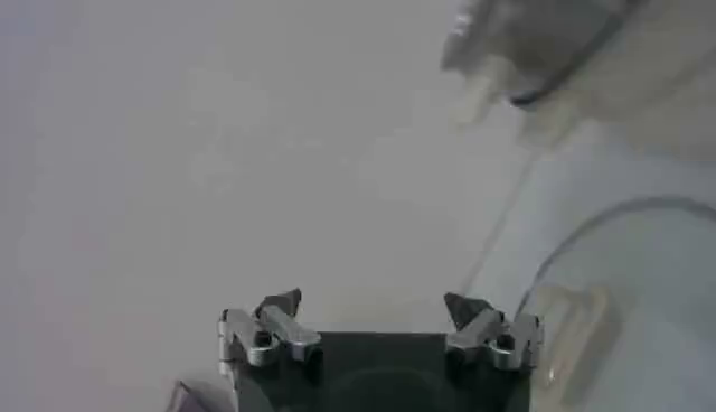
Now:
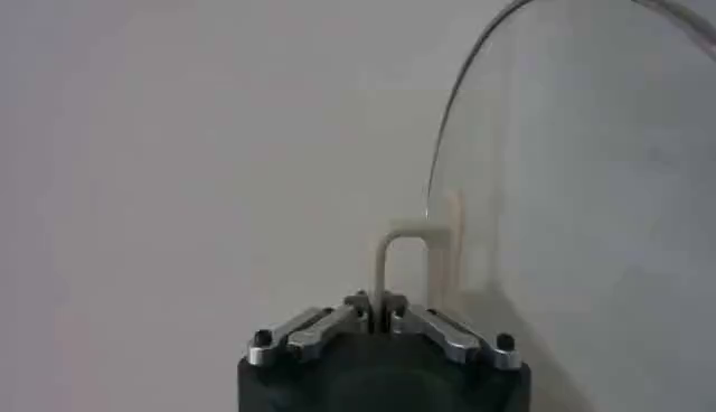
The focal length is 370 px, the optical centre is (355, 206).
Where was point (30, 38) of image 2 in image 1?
[159, 18]
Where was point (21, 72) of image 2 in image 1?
[140, 37]
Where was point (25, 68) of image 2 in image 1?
[143, 36]
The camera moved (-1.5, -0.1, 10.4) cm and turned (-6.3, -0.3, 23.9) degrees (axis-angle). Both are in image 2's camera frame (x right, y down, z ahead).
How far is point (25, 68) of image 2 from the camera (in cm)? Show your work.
Match in image 1: (143, 36)
Lens distortion: small
Without the rotation = (143, 36) rotated by (6.3, 0.3, -23.9) degrees = (75, 93)
Parallax in x = 75 - 25 = 50 px
Pixels from centre = 75 - 355 = -280 px
Depth = (focal length * move right - pixels from centre * move ahead) / parallax = (370 * (-1.5) - (-280) * 10.4) / 50 = (-555 - (-2912)) / 50 = 2357 / 50 = 47.1 cm
